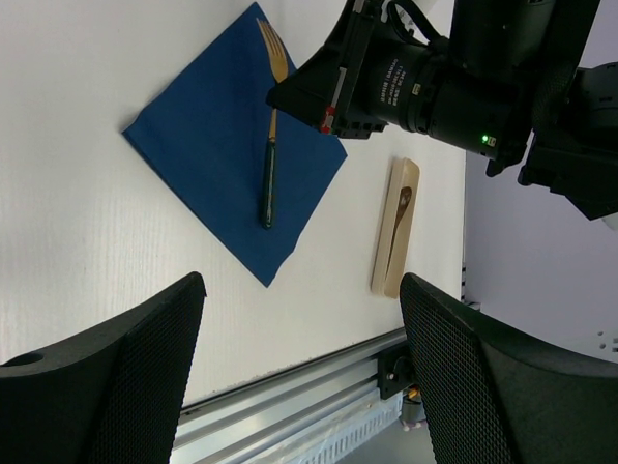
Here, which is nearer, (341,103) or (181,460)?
(341,103)

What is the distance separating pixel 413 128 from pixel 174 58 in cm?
19.9

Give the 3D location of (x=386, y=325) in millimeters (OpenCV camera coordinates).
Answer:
(116, 139, 605)

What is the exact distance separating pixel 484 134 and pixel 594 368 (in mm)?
221

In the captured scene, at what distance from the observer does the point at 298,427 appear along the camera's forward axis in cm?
46.1

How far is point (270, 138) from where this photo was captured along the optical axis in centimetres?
39.6

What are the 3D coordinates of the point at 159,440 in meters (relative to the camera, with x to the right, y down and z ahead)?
(-0.038, 0.054, 0.104)

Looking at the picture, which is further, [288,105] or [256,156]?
[256,156]

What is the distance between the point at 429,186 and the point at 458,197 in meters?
0.131

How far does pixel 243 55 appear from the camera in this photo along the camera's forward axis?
0.378m

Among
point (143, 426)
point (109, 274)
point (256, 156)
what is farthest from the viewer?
point (256, 156)

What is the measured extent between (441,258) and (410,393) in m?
0.243

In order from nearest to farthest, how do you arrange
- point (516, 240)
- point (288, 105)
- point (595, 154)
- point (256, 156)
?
1. point (595, 154)
2. point (288, 105)
3. point (256, 156)
4. point (516, 240)

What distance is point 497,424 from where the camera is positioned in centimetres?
7.5

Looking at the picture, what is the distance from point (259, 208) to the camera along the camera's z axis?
1.322ft

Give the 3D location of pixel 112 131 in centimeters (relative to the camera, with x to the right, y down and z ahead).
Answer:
(-14.3, -7.3, 29.3)

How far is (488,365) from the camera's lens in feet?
0.262

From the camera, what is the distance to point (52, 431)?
0.202ft

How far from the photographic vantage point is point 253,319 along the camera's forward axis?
405 millimetres

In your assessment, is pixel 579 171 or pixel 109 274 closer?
pixel 579 171

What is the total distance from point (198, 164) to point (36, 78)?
127 millimetres

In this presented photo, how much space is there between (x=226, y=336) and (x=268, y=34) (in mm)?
292

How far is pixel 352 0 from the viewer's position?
279 mm
